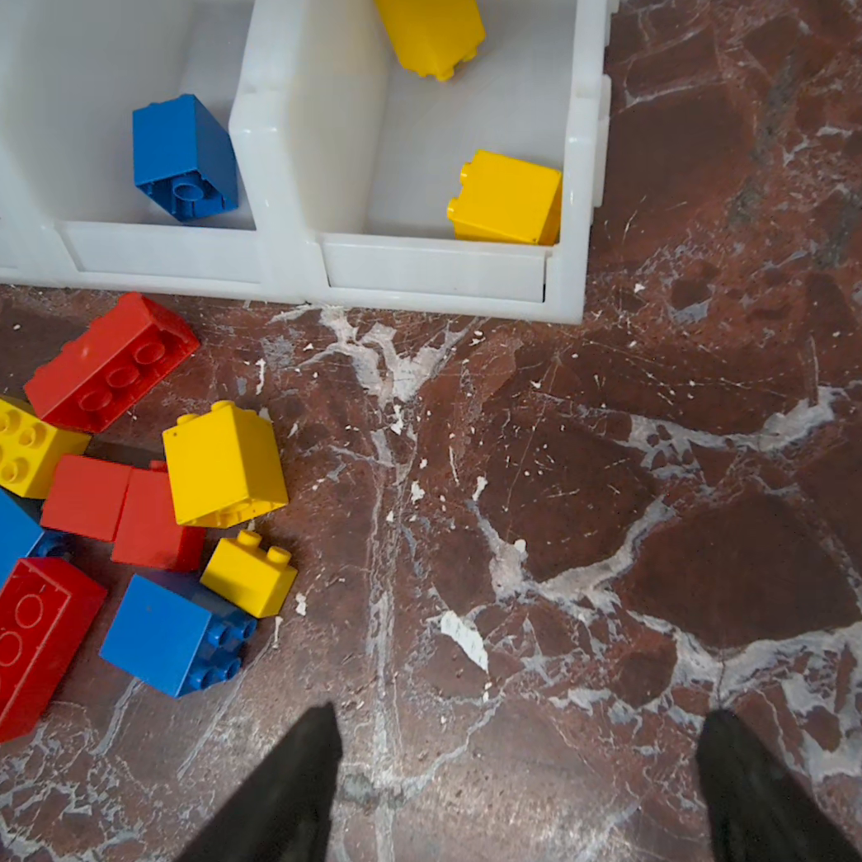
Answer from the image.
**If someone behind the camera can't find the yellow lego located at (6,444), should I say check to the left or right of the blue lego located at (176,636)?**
left

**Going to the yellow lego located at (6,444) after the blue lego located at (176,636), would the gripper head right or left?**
left

